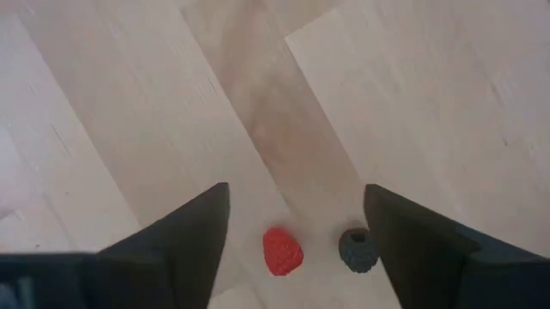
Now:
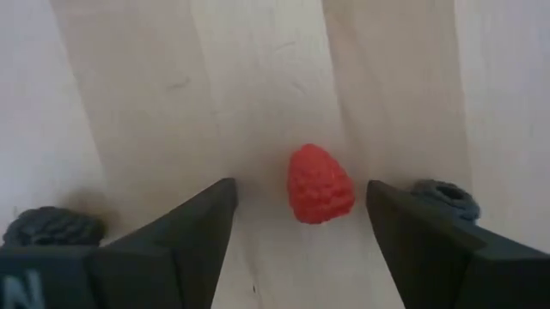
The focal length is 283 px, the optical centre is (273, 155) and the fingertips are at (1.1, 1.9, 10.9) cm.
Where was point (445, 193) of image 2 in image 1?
[354, 239]
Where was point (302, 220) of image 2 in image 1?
[275, 274]
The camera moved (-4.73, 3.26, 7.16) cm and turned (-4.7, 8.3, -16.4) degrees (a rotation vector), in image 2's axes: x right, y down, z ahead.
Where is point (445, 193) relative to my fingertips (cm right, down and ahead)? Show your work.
Match in image 1: (354, 239)
Lens distortion: small
Without the rotation = (354, 239) rotated by (4.7, -8.3, 16.4) degrees = (288, 226)
Disparity in x = 288 − 445 = -157 px
Pixels from centre = 288 − 273 = 15 px
Depth = (focal length × move right − pixels from centre × move ahead) ÷ disparity = (283 × (-4.73) − 15 × 7.16) ÷ (-157) = (-1338.59 − 107.4) ÷ (-157) = -1445.99 ÷ (-157) = 9.2 cm
Right of the camera = (x − centre x) × depth ÷ focal length = (445 − 273) × 9.2 ÷ 283 = 5.6 cm
Down from the camera = (y − centre y) × depth ÷ focal length = (193 − 155) × 9.2 ÷ 283 = 1.2 cm
Offset = (right, down, depth) − fingertips = (5.6, 1.2, 9.2) − (1.1, 1.9, 10.9) = (4.5, -0.7, -1.7) cm
Is that point where the fingertips would close? maybe
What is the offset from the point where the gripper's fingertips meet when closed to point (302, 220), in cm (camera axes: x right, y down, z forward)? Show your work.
Match in image 1: (275, 274)
Lens distortion: small
Without the rotation = (275, 274) rotated by (4.7, -8.3, 16.4) degrees = (205, 240)
Disparity in x = 205 − 302 = -97 px
Pixels from centre = 205 − 273 = -68 px
Depth = (focal length × move right − pixels from centre × move ahead) ÷ disparity = (283 × (-4.73) − (-68) × 7.16) ÷ (-97) = (-1338.59 − (-486.88)) ÷ (-97) = -851.71 ÷ (-97) = 8.8 cm
Right of the camera = (x − centre x) × depth ÷ focal length = (302 − 273) × 8.8 ÷ 283 = 0.9 cm
Down from the camera = (y − centre y) × depth ÷ focal length = (220 − 155) × 8.8 ÷ 283 = 2.0 cm
Offset = (right, down, depth) − fingertips = (0.9, 2.0, 8.8) − (1.1, 1.9, 10.9) = (-0.2, 0.1, -2.1) cm
Is that point where the fingertips would close? yes
